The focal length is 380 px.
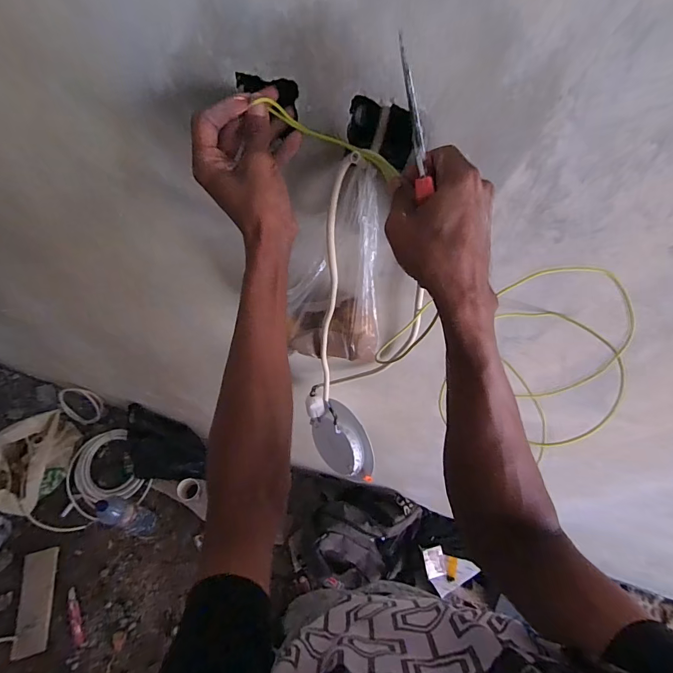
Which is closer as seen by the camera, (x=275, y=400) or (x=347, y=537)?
(x=275, y=400)

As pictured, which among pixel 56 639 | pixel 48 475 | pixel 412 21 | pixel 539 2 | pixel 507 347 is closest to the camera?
pixel 539 2

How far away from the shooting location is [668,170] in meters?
0.290

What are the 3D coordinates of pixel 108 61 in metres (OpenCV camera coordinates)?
(-0.218, -0.262, 0.363)

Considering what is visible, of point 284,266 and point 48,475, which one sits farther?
point 48,475

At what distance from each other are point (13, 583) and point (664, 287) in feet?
6.024

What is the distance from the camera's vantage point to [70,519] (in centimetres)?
131.0

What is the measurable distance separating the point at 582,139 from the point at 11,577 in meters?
1.879

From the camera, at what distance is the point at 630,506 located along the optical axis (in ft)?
2.603

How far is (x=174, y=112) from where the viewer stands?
14.94 inches

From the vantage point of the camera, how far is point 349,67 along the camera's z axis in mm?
302

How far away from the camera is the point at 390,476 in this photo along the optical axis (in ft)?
3.847

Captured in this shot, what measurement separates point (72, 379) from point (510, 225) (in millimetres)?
1532

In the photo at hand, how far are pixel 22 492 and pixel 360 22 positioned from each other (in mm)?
1640

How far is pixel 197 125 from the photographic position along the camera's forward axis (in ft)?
1.066

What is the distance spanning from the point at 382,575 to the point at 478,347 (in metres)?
1.161

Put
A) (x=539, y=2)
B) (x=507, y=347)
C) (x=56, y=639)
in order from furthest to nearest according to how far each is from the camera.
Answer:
1. (x=56, y=639)
2. (x=507, y=347)
3. (x=539, y=2)

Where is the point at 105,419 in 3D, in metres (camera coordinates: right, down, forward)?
(-0.910, 0.328, 1.470)

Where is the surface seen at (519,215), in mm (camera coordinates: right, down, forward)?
(170, -112, 357)

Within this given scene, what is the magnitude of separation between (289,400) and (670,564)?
117.9 cm

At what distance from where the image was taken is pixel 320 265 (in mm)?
434

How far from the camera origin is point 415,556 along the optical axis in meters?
1.153

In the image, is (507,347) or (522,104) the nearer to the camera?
(522,104)
